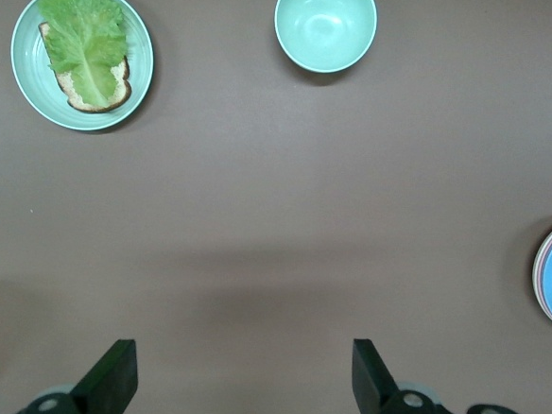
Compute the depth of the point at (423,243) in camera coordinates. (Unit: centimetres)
About 56.8 cm from the camera.

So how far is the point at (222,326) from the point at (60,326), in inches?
Estimated: 10.3 in.

